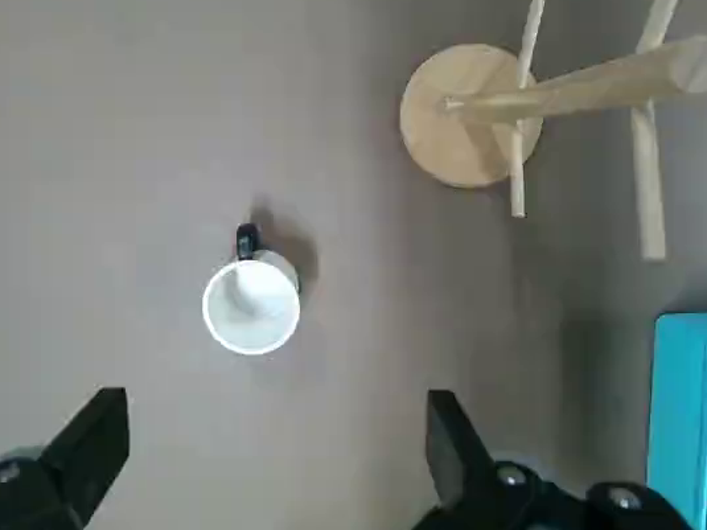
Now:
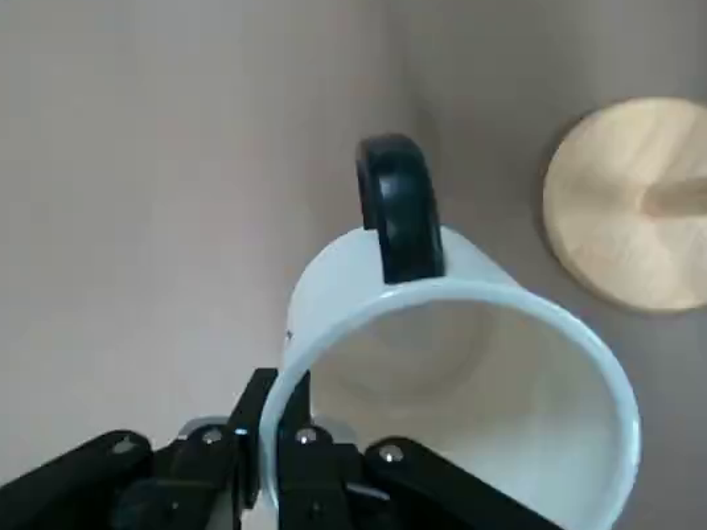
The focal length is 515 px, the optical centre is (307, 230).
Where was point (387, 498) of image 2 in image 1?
on the gripper
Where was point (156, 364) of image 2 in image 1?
[144, 211]
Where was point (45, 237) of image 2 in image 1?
[65, 124]
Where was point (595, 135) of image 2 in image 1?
[435, 67]
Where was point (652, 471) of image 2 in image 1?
[452, 283]
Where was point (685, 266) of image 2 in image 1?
[483, 157]
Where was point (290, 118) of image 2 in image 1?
[232, 46]
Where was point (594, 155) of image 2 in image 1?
[433, 81]
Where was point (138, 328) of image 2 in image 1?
[131, 187]
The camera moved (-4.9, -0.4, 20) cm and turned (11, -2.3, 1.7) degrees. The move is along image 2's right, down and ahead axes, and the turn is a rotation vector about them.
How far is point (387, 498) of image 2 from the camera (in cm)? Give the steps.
Match in image 1: it moves with the camera, so can't triangulate
Depth by eye ≈ 9.9 cm
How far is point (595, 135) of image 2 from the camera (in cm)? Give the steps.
Match in image 1: (435, 67)
Lens distortion: small
Corrected for the turn = (435, 67) rotated by (-11, 2.3, -1.7) degrees = (448, 166)
Shift in x = 448 - 595 = -147 px
Pixels from centre = 448 - 307 = 141 px
Depth = (focal length × move right - pixels from centre × move ahead) / shift = (515 × (-4.9) - 141 × 20) / (-147) = (-2523.5 - 2820) / (-147) = -5343.5 / (-147) = 36.4 cm
